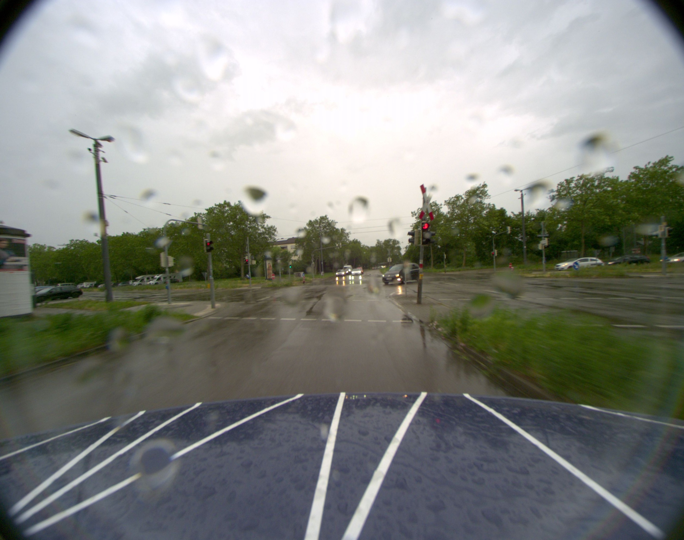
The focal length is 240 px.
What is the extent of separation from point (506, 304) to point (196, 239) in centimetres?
5690

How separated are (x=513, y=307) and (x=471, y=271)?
31858mm

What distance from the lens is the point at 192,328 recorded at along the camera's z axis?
7439mm

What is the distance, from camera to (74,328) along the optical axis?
6199 millimetres

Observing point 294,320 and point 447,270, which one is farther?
point 447,270

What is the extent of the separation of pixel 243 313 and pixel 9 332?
5.58 m

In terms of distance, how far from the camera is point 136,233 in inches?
3029

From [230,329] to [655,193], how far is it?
52794 millimetres

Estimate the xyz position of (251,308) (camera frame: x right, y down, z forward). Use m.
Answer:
(-4.25, 1.65, 11.11)

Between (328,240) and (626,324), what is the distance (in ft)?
178

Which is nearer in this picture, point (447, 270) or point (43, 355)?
point (43, 355)

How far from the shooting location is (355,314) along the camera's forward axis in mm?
8533

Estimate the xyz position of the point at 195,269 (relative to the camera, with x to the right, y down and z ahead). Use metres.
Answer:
(-42.19, -0.87, 68.80)

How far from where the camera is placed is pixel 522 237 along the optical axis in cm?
4366

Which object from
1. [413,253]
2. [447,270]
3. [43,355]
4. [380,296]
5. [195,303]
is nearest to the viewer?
[43,355]

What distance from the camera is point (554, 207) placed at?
123 ft

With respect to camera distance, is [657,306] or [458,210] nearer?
[657,306]

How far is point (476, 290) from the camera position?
41.6 feet

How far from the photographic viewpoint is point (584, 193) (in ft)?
111

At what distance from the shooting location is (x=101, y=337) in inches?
204

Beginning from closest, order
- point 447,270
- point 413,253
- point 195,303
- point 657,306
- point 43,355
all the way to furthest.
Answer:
point 43,355, point 657,306, point 195,303, point 447,270, point 413,253

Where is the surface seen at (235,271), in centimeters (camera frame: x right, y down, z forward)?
(-3228, -19, 7179)

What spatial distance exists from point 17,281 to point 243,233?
33419 millimetres
